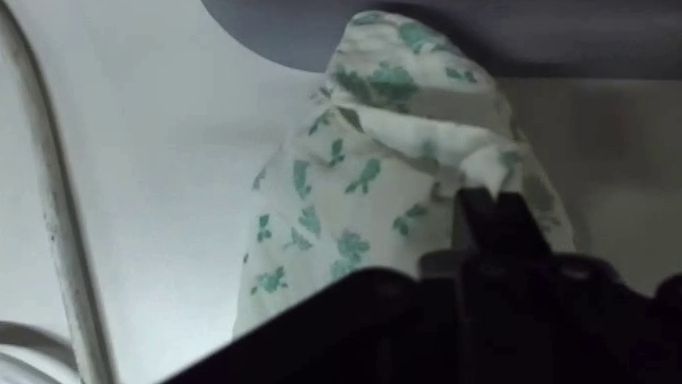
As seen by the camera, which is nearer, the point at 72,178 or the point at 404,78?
the point at 404,78

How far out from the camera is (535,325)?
0.10 m

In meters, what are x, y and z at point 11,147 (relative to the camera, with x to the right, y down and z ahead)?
(-0.125, -0.017, 0.282)

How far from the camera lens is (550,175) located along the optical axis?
263 mm

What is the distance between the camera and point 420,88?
0.675ft

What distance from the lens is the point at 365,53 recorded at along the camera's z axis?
219 millimetres

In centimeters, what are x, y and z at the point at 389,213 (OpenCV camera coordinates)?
(1.2, 0.5, 18.5)

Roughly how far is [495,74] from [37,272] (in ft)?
0.61

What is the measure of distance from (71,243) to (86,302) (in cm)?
2.2

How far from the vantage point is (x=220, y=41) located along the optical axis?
27.4cm

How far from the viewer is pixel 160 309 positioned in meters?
0.28

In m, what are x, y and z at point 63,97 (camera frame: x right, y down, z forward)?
(-0.105, -0.036, 0.281)

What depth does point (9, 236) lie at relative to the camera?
282 mm

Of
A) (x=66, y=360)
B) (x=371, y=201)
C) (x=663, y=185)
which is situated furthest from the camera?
(x=66, y=360)

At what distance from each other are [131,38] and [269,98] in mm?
58

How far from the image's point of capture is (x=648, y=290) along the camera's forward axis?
26.0cm

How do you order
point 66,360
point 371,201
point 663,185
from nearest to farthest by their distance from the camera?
point 371,201 < point 663,185 < point 66,360

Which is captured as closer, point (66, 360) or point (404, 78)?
point (404, 78)

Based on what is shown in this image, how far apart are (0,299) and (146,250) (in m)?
0.06

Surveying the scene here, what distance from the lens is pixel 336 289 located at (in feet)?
0.40

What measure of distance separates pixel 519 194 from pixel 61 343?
19.3 centimetres

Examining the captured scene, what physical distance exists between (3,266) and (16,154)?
0.04 m
